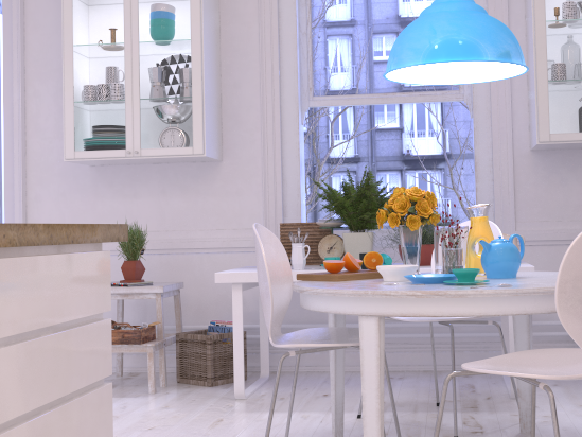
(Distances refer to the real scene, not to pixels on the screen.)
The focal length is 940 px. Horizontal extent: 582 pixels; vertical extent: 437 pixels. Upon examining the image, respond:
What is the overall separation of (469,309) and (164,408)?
212 centimetres

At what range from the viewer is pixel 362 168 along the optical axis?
8.81 meters

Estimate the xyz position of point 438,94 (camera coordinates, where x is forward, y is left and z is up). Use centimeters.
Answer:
(552, -87, 73)

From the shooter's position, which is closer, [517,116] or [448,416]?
[448,416]

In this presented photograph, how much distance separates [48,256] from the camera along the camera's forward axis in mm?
1965

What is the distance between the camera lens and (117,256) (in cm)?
570

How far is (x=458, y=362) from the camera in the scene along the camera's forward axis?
533 cm

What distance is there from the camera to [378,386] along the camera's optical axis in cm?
284

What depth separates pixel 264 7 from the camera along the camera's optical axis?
5558 millimetres

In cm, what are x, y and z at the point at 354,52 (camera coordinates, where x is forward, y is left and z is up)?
(562, -38, 100)

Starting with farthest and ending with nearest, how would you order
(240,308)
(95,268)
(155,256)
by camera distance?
(155,256) → (240,308) → (95,268)

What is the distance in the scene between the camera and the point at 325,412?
423cm

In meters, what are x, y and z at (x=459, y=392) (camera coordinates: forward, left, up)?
(4.60, -0.82, -0.85)

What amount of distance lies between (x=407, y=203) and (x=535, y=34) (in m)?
1.92

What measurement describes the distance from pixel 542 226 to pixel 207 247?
6.38 feet

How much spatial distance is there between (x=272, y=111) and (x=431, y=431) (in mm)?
2413

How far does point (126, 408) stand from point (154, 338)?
61 centimetres

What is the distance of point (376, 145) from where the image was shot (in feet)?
28.8

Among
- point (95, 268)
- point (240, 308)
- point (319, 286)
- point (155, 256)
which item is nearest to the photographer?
point (95, 268)

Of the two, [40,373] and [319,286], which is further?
[319,286]

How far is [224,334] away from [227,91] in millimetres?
1470

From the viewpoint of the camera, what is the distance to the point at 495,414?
13.3 feet

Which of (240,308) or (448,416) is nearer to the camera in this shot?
(448,416)
